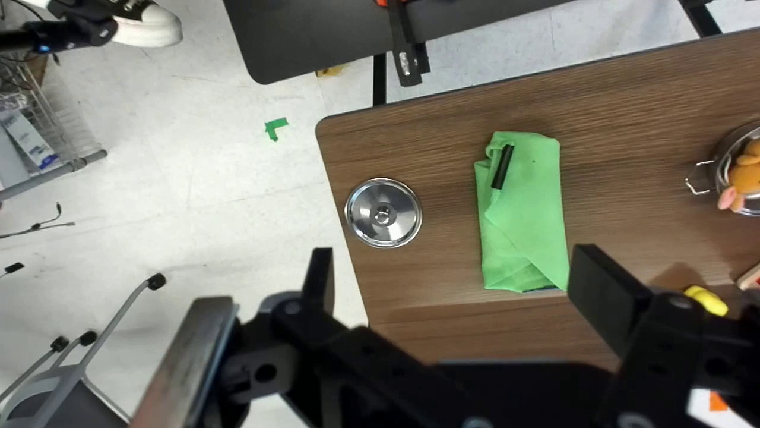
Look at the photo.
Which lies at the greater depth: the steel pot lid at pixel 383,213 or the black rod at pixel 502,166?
steel pot lid

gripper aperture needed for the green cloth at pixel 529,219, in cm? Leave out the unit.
9.7

